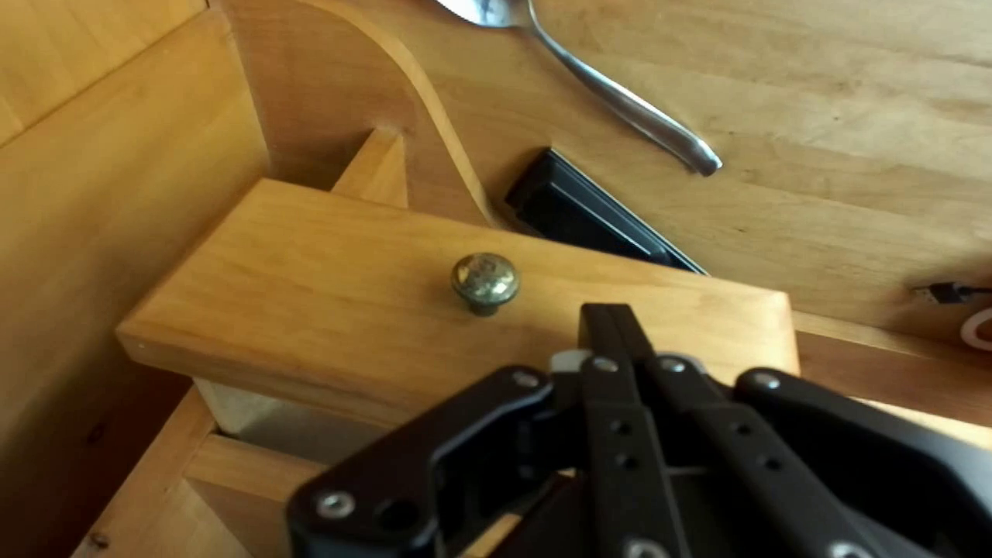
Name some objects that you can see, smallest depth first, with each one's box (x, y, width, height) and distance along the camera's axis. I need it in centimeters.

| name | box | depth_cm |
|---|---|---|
| black plastic object | [505, 149, 203, 126] | 35.6 |
| black USB cable | [913, 282, 79, 23] | 36.8 |

